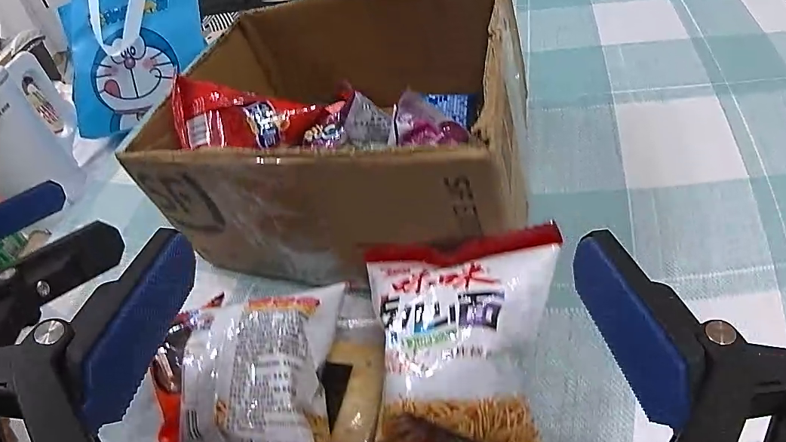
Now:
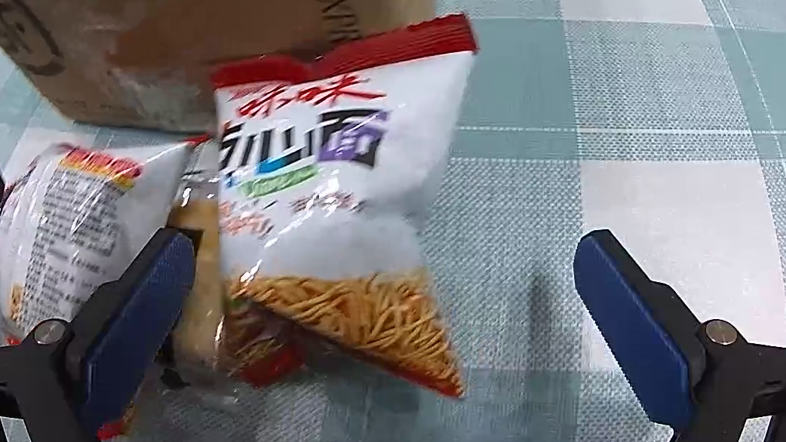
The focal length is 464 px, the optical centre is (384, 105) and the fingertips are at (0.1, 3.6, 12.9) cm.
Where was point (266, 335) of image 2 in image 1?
[410, 436]
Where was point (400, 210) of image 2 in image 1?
[512, 355]
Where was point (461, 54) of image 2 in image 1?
[551, 247]
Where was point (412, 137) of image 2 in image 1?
[521, 308]
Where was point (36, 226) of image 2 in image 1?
[234, 351]
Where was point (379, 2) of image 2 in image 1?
[496, 217]
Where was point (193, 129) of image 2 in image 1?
[332, 284]
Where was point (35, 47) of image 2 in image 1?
[196, 212]
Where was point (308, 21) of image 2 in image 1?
[445, 226]
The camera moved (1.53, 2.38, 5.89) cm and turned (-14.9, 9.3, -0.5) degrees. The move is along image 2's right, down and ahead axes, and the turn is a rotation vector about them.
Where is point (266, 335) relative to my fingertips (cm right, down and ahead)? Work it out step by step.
In image 1: (410, 436)
Lens distortion: too large to triangulate
Depth by eye ~ 11.2 cm
Right of the camera ~ -3.2 cm
Down from the camera ~ 6.3 cm
Offset = (right, down, depth) - fingertips = (-3.2, 6.3, 11.2) - (0.1, 3.6, 12.9) = (-3.3, 2.7, -1.7) cm
Is that point where the fingertips would close? no
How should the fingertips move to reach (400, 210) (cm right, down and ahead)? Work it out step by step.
In image 1: (512, 355)
Lens distortion: too large to triangulate
Depth by eye ~ 10.5 cm
Right of the camera = (x - centre x) * depth / focal length = (400 - 384) * 10.5 / 464 = 0.4 cm
Down from the camera = (y - centre y) * depth / focal length = (210 - 105) * 10.5 / 464 = 2.4 cm
Offset = (right, down, depth) - fingertips = (0.4, 2.4, 10.5) - (0.1, 3.6, 12.9) = (0.3, -1.2, -2.4) cm
Is that point where the fingertips would close? maybe
